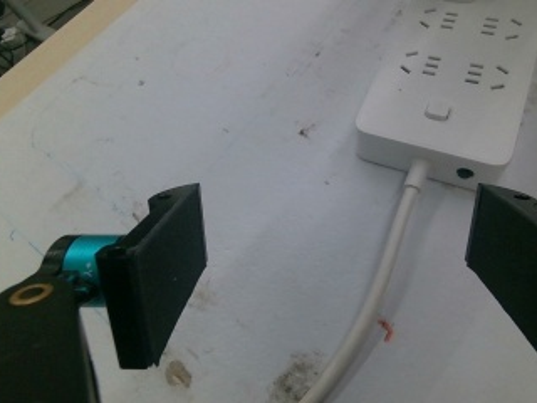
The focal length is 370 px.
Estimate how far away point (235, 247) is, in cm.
22.3
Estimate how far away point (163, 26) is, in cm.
33.7
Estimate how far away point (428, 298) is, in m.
0.192
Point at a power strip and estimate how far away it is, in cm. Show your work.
Pixel: (440, 113)
Edges: (384, 63), (524, 98)
Size in the image = √((524 − 384)² + (98 − 63)²) = 144 px
Real size ≈ 8.3 cm
Distance from the camera = focal length × real size ÷ size in the image = 370 × 8.3 ÷ 144 = 21.3 cm
